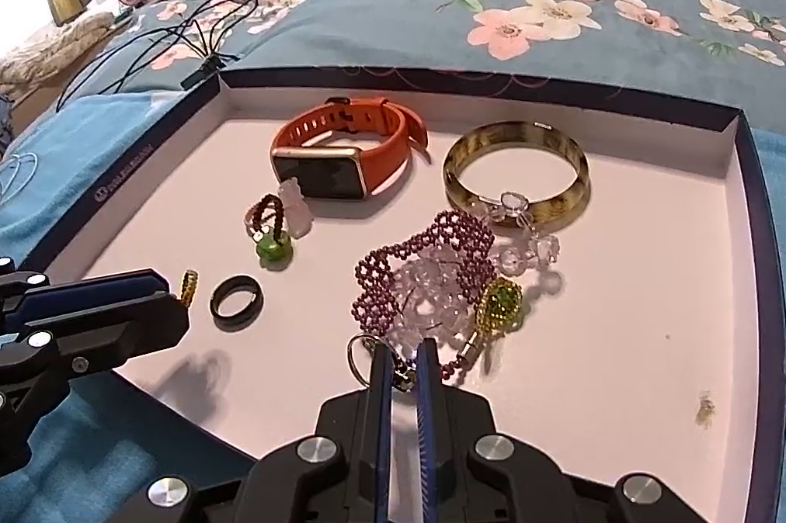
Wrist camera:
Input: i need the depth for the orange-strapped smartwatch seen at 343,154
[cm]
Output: 19.3
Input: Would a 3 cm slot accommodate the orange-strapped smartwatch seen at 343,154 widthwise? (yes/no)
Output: no
